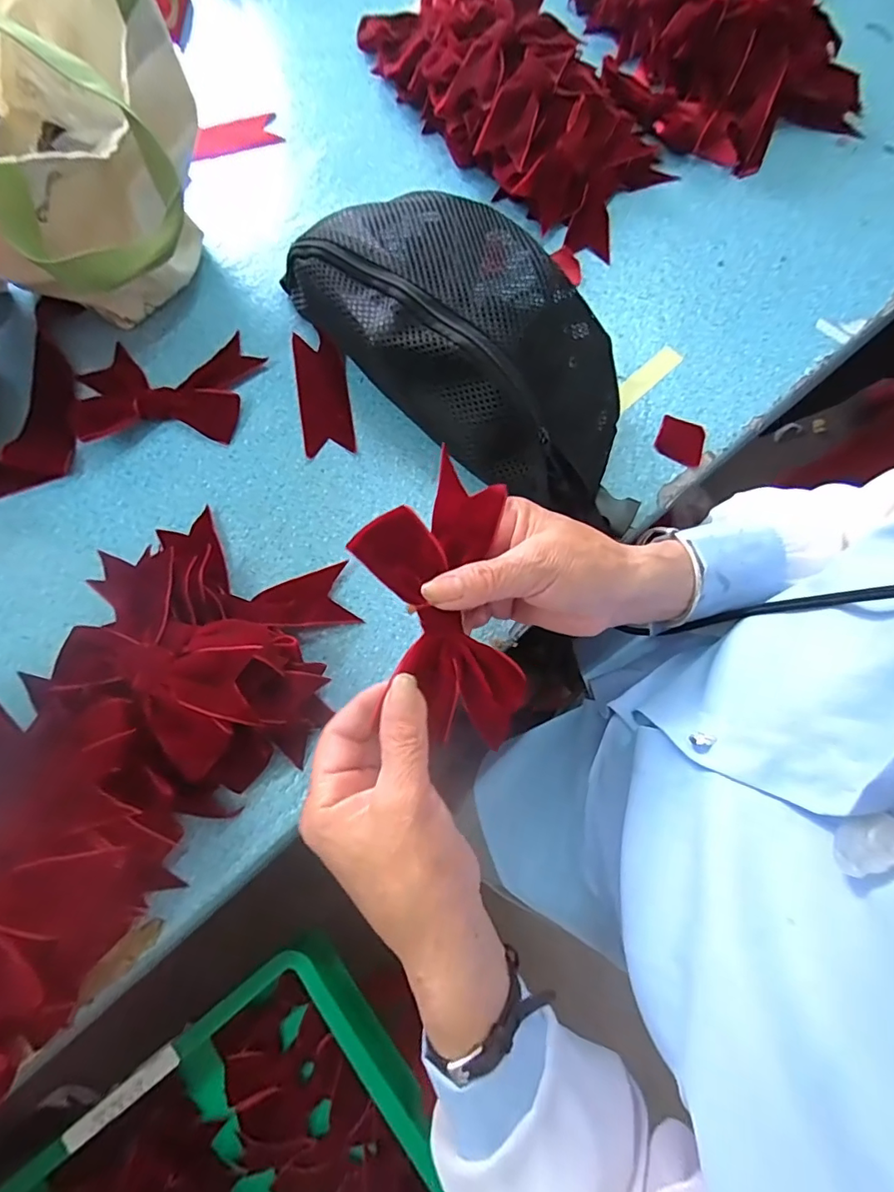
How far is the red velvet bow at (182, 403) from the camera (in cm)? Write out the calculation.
Edge pixels: (80, 375), (249, 378)
True span ≈ 12.9 cm
Span in the image = sqrt((249 - 80)^2 + (378 - 375)^2) = 169 px
Focal length ≈ 510 px
Depth = focal length * true span / span in the image = 510 * 12.9 / 169 = 38.9 cm
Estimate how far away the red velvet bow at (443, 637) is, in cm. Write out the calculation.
Edge pixels: (445, 448), (474, 728)
True span ≈ 14.3 cm
Span in the image = sqrt((474 - 445)^2 + (728 - 448)^2) = 281 px
Depth = focal length * true span / span in the image = 510 * 14.3 / 281 = 26.0 cm
